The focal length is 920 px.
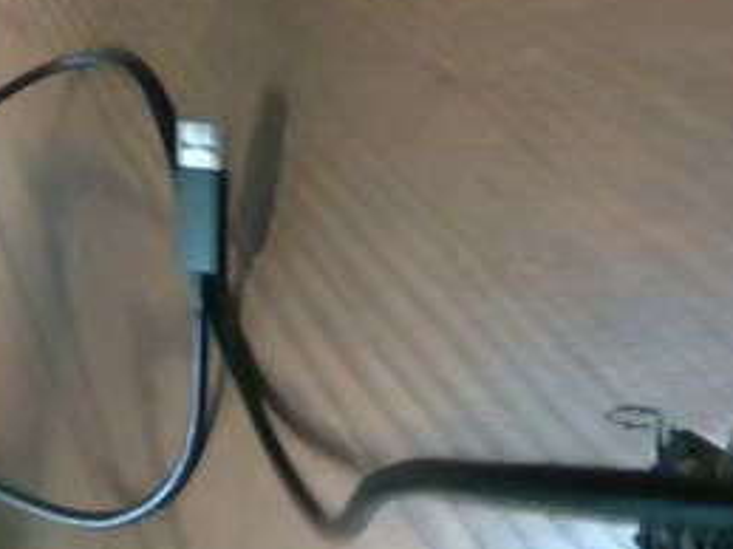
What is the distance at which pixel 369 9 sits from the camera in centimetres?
22.3

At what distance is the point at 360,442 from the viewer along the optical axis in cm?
21.7

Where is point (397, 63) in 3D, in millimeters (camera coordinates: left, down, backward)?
(-7, -50, -215)

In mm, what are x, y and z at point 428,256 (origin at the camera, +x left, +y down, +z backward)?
(-13, -4, -205)

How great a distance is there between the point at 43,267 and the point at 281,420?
0.476 ft

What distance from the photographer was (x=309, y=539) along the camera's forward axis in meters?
0.226

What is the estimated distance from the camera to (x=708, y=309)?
16.2 centimetres

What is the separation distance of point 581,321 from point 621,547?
0.040 meters

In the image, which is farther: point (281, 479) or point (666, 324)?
point (281, 479)

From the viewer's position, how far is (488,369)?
193 mm

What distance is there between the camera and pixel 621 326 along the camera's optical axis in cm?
17.3

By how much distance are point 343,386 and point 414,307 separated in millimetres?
29

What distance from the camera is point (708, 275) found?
0.162m

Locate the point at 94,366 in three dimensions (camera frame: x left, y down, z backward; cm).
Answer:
(9.1, 3.1, -30.4)

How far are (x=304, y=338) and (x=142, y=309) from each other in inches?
3.00

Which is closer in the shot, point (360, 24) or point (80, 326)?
point (360, 24)

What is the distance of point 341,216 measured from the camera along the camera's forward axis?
0.226 metres

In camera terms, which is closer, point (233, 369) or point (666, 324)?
point (666, 324)

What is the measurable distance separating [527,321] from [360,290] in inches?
1.84

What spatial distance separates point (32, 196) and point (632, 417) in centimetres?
25.4

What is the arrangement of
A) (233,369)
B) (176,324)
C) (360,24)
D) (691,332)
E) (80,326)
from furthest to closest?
1. (80,326)
2. (176,324)
3. (233,369)
4. (360,24)
5. (691,332)

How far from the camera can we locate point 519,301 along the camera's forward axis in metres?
0.188

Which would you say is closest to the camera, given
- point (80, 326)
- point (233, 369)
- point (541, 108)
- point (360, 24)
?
point (541, 108)
